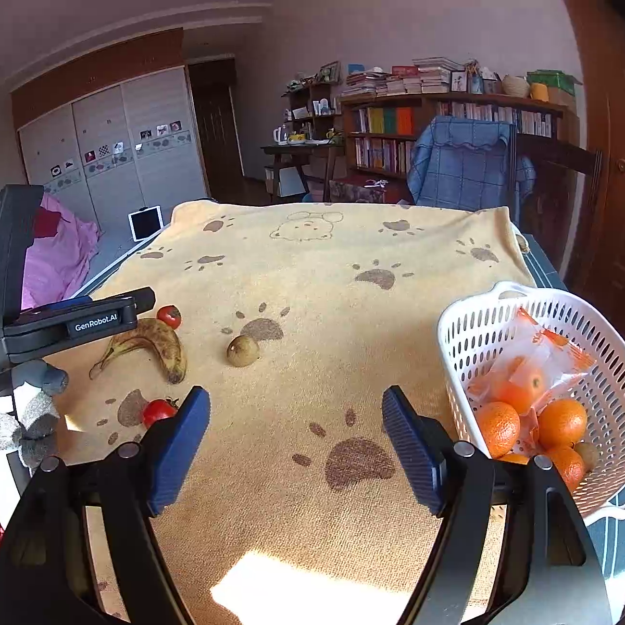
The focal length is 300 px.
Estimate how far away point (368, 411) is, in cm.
20.5
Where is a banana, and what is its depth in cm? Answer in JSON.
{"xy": [152, 341], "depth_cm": 26.6}
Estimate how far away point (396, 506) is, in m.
0.145
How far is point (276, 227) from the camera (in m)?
0.481
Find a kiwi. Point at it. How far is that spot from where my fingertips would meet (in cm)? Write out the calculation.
Where the fingertips would meet: pixel (295, 397), depth ≈ 12.9 cm
Kiwi: pixel (243, 350), depth ≈ 24.6 cm
Ahead = object depth - fingertip depth = 24.6 - 12.9 = 11.7 cm
Right of the fingertips ≈ -4.2 cm
Down from the fingertips ≈ -0.7 cm
Straight-line distance = √(ahead² + right² + down²) = √(11.7² + (-4.2)² + (-0.7)²) = 12.5 cm
